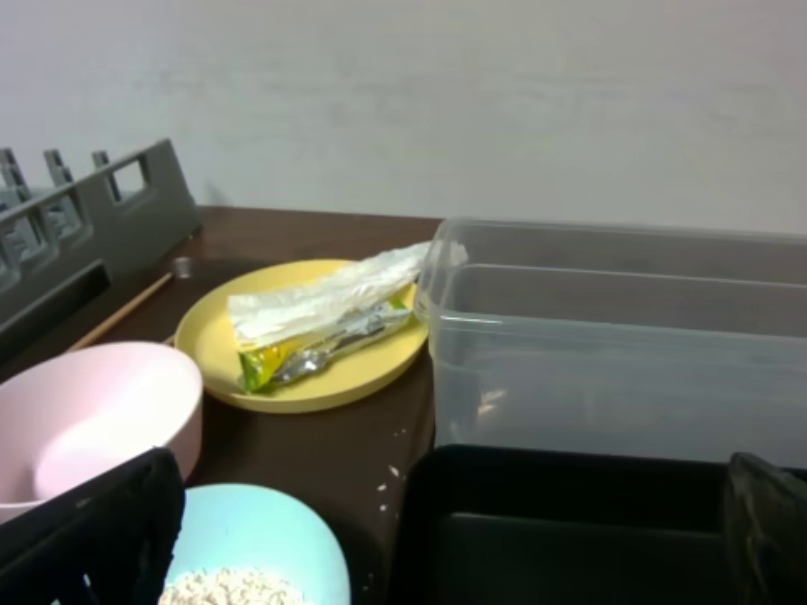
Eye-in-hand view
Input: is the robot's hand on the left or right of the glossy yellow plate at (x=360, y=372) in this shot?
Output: right
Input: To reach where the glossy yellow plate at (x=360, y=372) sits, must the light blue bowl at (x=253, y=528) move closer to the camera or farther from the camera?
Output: farther
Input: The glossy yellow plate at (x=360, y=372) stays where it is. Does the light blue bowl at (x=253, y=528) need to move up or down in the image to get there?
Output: up
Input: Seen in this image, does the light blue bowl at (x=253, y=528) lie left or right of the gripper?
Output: left
